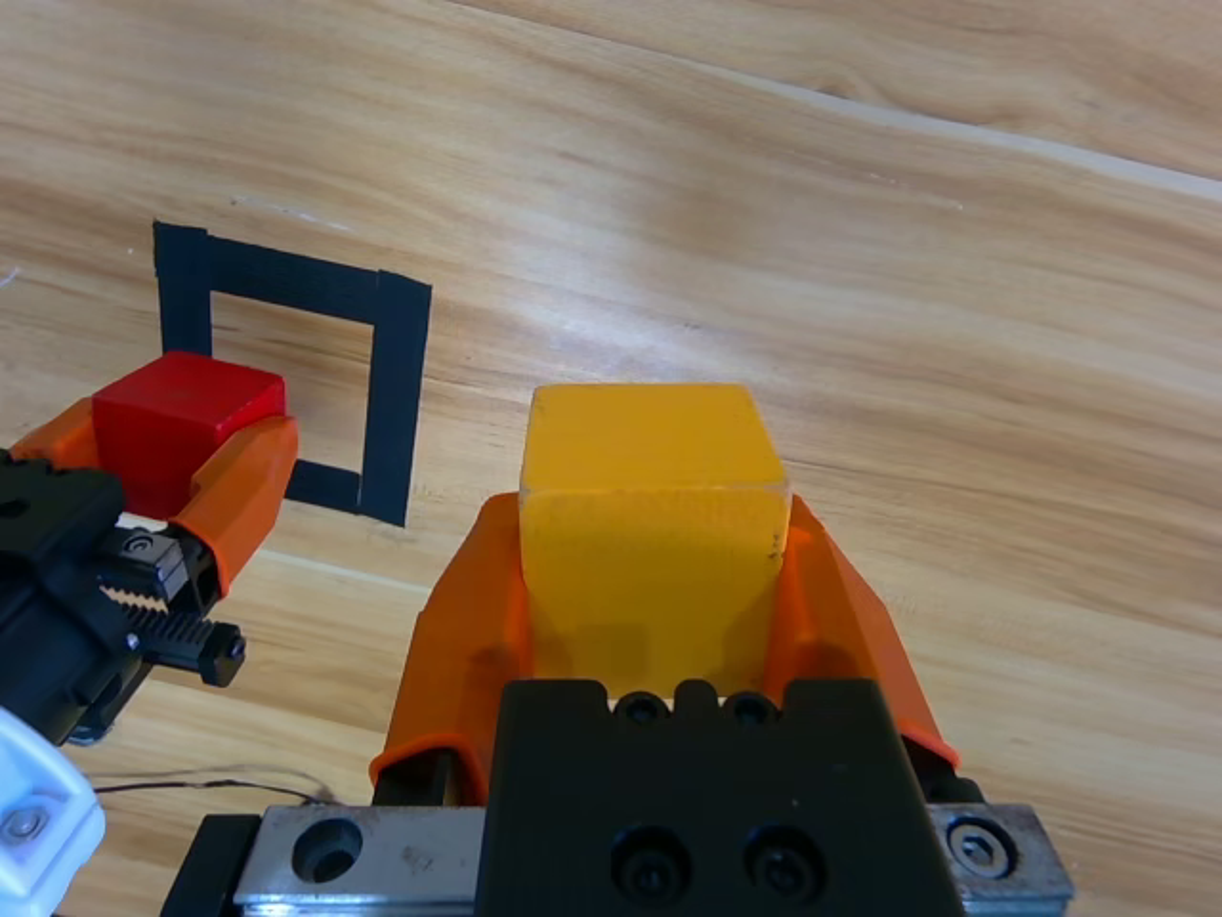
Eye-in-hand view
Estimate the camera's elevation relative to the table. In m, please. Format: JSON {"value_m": 0.261}
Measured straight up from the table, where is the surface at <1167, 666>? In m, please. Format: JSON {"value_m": 0.000}
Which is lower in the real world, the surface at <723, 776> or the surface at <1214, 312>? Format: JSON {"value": "surface at <1214, 312>"}
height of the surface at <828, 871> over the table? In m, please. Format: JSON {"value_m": 0.217}
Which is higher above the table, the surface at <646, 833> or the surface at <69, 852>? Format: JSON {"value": "surface at <646, 833>"}
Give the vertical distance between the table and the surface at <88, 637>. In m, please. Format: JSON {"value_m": 0.137}
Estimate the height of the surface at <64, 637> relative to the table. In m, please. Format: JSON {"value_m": 0.141}
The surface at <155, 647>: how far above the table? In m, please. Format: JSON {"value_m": 0.122}
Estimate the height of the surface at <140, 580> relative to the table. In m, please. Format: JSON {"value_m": 0.124}
